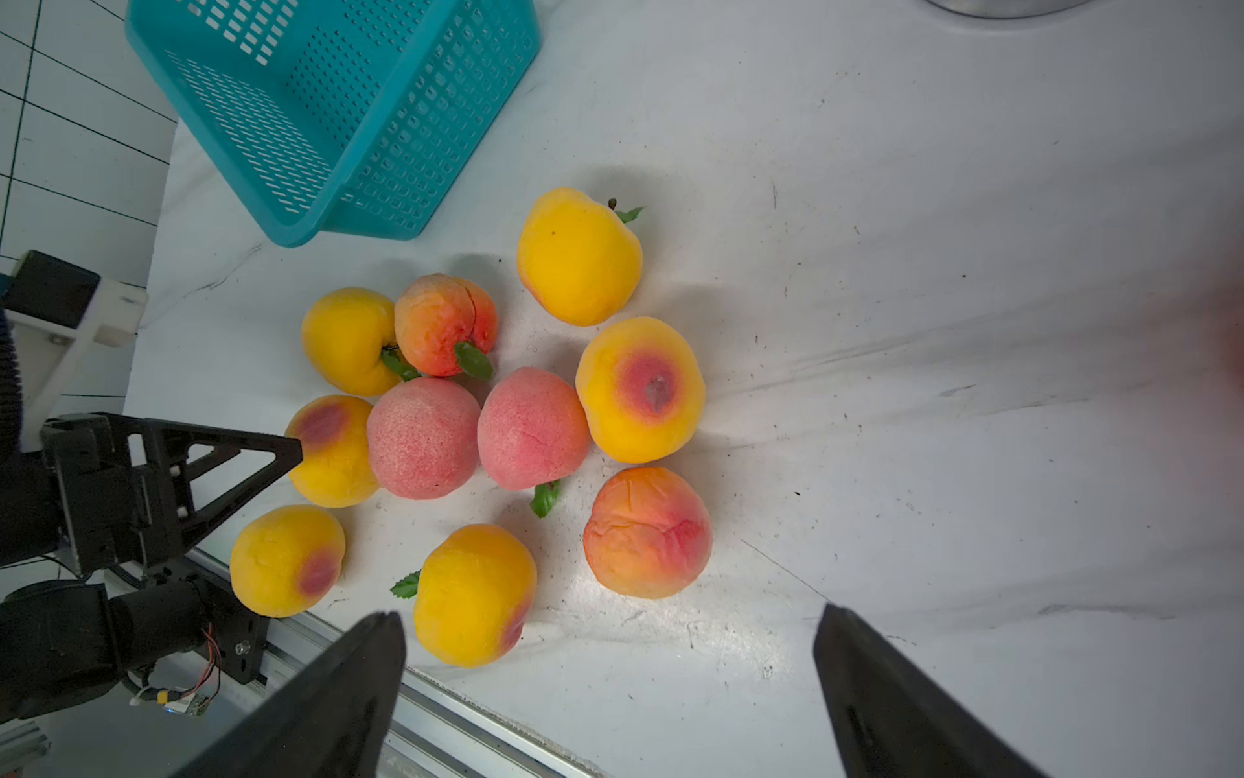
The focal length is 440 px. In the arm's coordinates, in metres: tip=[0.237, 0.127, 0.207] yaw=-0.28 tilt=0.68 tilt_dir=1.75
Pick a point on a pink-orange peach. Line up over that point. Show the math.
Pink-orange peach: pixel (533, 423)
Where the gripper would land: (697, 534)
Gap right in the picture ≈ -0.092 m
Gap up in the picture ≈ 0.054 m
Picture right, in the arm's axes = (cos(yaw), sin(yaw)) = (cos(-0.28), sin(-0.28)) = (0.961, -0.276)
Picture up, in the arm's axes = (-sin(yaw), cos(yaw)) = (0.276, 0.961)
Move = gap right × picture right + gap up × picture up = -0.092 × (0.961, -0.276) + 0.054 × (0.276, 0.961) = (-0.074, 0.077) m
Goal = tip + move = (0.237, 0.127) + (-0.074, 0.077) = (0.163, 0.204) m
Length of the move = √((-0.074)² + 0.077²) = 0.107 m
Lined up before moving (within 0.02 m)? 0.107 ≥ 0.02, so no
